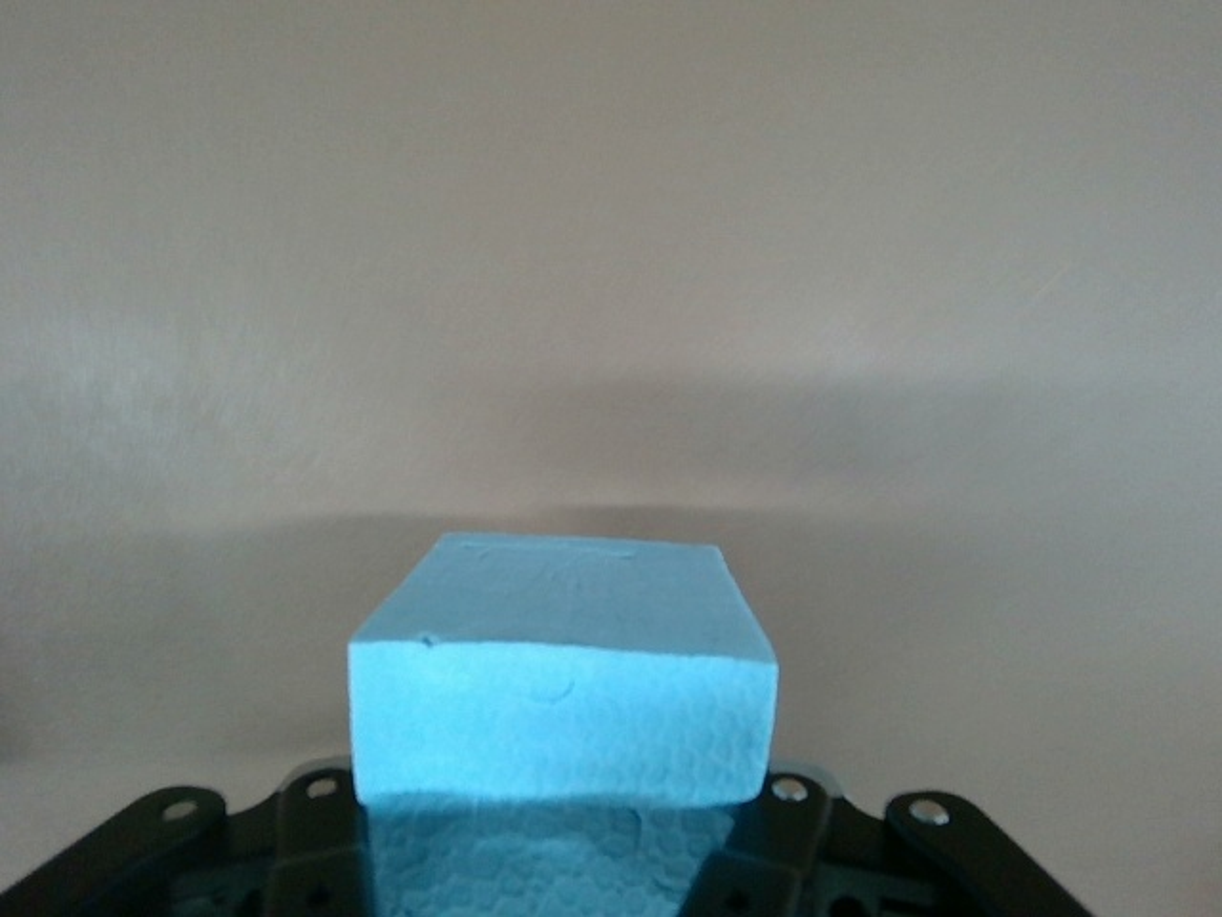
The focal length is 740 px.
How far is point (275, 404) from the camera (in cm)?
21.4
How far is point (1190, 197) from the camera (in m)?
0.251
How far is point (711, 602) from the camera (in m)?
0.129
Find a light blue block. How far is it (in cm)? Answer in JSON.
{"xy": [592, 669], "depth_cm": 10.0}
